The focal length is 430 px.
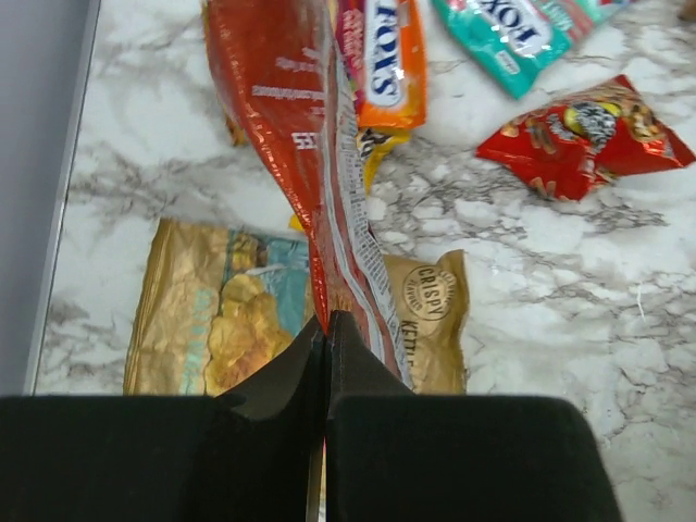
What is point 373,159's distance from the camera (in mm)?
366

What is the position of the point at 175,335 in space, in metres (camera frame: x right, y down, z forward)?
(-0.147, 0.057, 0.355)

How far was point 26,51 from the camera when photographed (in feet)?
1.207

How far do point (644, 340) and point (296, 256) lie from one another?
0.309 meters

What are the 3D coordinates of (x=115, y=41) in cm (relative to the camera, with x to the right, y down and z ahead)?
(-22.6, -21.6, 40.4)

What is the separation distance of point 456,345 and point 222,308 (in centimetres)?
19.6

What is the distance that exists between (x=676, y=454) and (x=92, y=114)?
60.5cm

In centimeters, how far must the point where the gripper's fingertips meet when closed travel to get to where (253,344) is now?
23.0

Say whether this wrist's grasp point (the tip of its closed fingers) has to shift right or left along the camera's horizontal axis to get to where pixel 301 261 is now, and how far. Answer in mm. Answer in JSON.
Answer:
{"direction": "left", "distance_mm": 35}

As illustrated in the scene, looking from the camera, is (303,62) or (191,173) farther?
(191,173)

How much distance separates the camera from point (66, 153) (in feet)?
1.321

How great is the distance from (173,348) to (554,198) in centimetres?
35.0

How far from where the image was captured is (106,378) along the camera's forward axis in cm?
38.4

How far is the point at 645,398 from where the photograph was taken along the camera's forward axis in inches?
14.26

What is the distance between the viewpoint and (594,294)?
36.9 cm

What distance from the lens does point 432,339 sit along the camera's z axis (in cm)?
32.8

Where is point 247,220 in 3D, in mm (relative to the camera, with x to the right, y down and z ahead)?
(-95, -42, 387)

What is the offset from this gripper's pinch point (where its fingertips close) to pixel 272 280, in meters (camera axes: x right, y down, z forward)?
(-0.060, -0.007, 0.214)

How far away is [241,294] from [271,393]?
11.69 inches

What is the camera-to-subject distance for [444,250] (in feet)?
1.239

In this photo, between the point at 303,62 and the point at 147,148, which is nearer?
the point at 303,62

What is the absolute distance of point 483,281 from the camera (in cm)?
37.4

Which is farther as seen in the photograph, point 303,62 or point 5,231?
point 5,231

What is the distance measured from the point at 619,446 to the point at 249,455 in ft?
1.379

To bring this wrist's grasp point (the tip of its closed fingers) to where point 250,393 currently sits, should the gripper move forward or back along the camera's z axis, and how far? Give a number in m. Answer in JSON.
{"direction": "back", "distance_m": 0.071}
